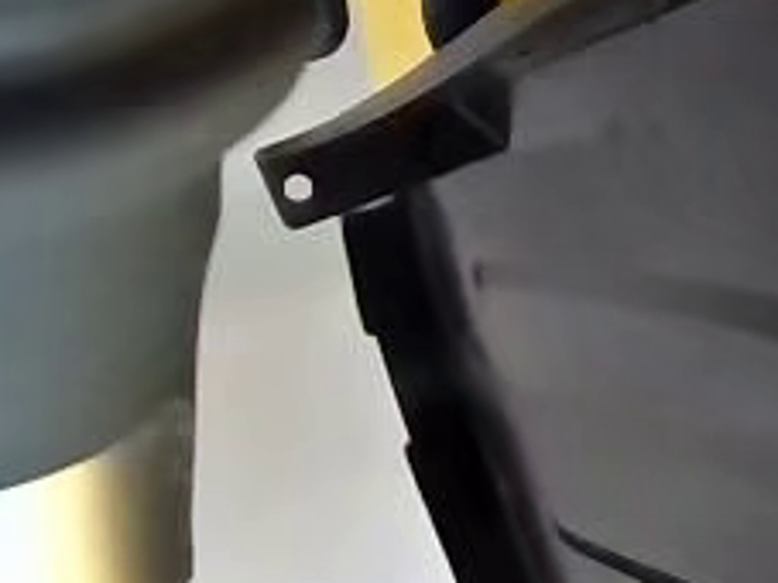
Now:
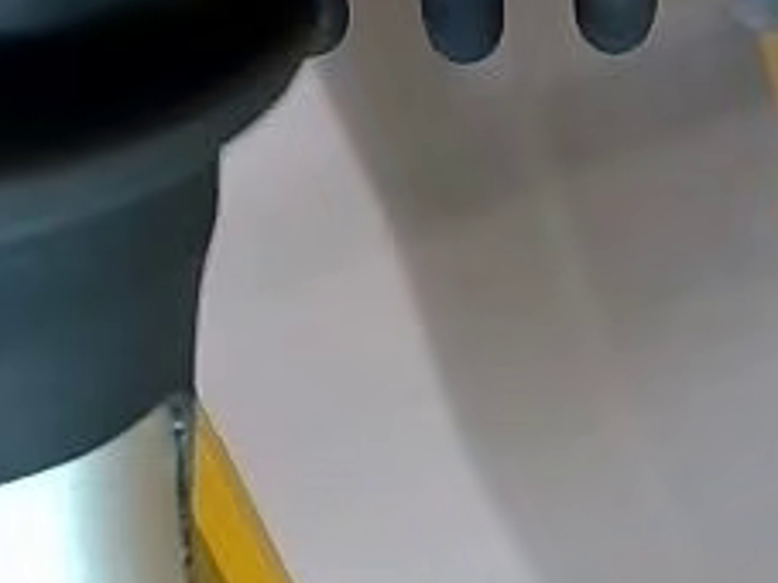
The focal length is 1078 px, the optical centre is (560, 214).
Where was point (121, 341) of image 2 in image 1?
on the gripper
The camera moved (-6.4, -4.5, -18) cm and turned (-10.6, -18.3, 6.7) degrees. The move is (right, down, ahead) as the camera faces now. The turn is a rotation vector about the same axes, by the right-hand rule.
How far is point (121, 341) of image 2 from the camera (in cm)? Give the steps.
In image 1: it moves with the camera, so can't triangulate
Estimated depth ≈ 6.4 cm
